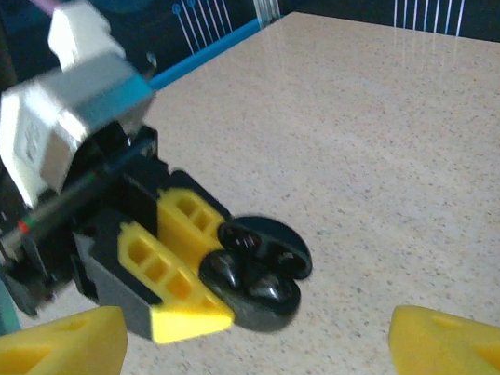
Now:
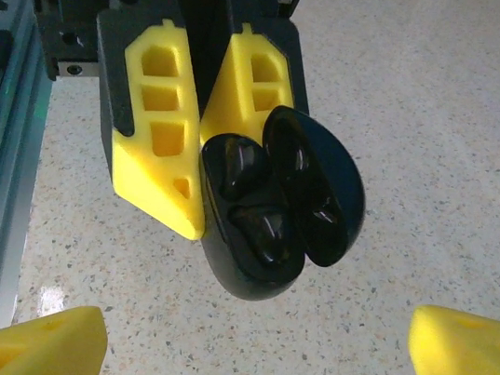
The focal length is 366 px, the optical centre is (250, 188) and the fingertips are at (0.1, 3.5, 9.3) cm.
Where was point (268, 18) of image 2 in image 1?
[165, 178]
